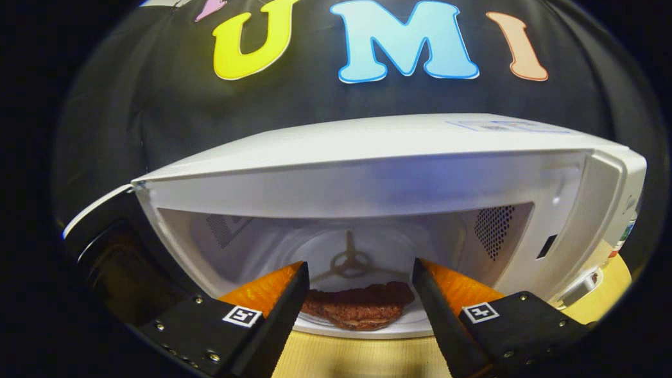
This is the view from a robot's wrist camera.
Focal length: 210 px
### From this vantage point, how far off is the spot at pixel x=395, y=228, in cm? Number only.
32.4

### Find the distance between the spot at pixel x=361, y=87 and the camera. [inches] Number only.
17.2

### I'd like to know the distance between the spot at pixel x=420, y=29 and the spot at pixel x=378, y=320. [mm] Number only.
640

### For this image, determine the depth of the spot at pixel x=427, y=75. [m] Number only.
0.390

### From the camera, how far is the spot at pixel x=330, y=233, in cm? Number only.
34.6

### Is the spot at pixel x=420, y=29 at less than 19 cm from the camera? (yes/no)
no

